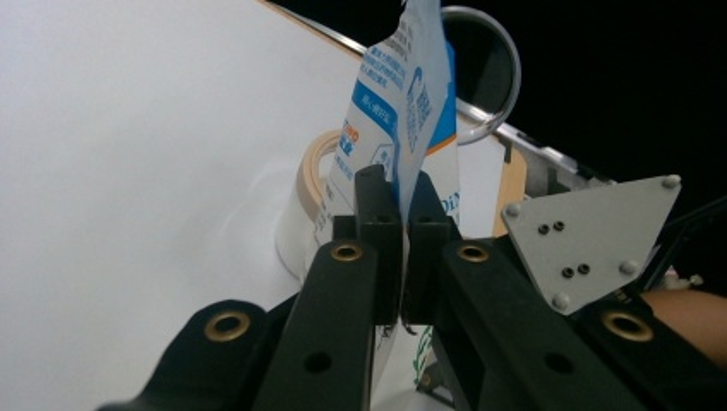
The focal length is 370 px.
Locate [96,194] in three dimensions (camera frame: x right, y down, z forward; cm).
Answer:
(-18.4, -0.8, 25.5)

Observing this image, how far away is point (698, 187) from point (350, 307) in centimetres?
170.9

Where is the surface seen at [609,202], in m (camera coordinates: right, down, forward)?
(0.108, -0.001, 0.162)

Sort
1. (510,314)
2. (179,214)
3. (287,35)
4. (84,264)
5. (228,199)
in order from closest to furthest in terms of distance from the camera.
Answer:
(510,314)
(84,264)
(179,214)
(228,199)
(287,35)

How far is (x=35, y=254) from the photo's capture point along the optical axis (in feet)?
0.732

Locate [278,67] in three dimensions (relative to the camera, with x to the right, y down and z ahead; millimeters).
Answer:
(-89, -146, 391)

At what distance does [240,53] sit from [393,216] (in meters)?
0.358

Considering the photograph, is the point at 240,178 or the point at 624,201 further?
the point at 240,178

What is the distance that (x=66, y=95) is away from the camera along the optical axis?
0.286 m

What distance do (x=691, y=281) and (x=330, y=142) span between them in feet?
5.047

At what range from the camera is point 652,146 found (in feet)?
4.152

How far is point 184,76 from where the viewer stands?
1.111 ft

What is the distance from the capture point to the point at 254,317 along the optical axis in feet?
0.205

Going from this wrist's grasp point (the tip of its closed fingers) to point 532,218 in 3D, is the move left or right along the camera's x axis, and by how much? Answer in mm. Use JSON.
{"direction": "right", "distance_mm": 70}

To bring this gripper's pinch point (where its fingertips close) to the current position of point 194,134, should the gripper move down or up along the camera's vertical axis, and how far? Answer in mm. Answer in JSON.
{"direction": "up", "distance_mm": 55}

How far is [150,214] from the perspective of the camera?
0.261 metres

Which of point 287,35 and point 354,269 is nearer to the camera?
point 354,269

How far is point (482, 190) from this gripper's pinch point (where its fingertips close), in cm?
32.7

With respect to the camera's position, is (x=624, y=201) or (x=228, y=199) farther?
(x=228, y=199)

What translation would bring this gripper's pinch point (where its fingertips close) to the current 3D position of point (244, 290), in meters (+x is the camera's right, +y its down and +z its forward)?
(-0.087, 0.063, 0.150)

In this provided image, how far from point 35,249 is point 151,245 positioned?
0.062 m

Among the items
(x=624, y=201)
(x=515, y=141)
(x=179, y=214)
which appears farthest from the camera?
(x=515, y=141)

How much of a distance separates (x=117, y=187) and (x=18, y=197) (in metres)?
0.054

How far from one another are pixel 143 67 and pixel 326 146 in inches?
8.48

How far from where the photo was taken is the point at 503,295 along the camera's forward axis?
0.065 m

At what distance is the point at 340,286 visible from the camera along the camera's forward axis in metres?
0.068

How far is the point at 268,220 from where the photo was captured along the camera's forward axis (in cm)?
29.4
